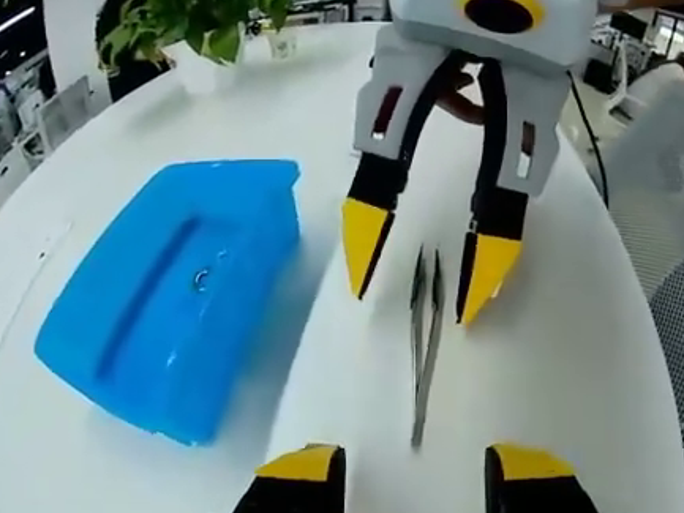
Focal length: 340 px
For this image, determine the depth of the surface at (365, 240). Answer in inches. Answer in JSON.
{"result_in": 6.1}
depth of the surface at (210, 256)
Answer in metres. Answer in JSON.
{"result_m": 0.227}
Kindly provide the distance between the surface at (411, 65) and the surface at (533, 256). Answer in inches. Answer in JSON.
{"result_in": 6.0}
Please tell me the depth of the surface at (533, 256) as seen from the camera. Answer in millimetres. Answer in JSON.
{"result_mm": 202}
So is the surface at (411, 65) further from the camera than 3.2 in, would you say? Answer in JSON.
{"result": true}
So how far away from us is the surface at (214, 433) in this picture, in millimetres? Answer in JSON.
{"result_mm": 138}
